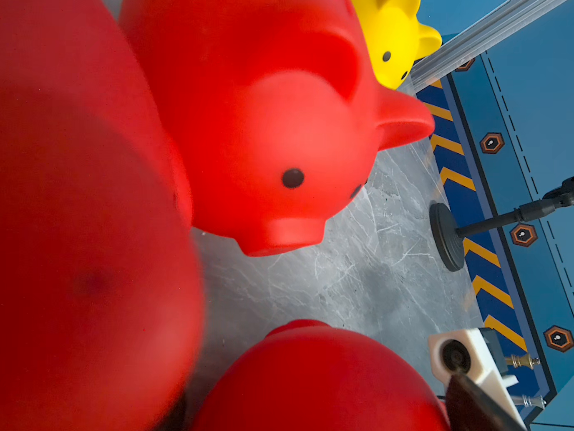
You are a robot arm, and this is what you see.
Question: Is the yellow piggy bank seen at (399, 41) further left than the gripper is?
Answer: no

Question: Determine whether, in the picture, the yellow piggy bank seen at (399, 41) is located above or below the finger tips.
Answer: above

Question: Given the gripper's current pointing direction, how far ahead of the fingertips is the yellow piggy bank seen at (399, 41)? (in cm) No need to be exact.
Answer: 20

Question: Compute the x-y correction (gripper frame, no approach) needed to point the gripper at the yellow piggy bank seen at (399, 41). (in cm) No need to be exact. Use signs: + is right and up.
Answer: 7, 12

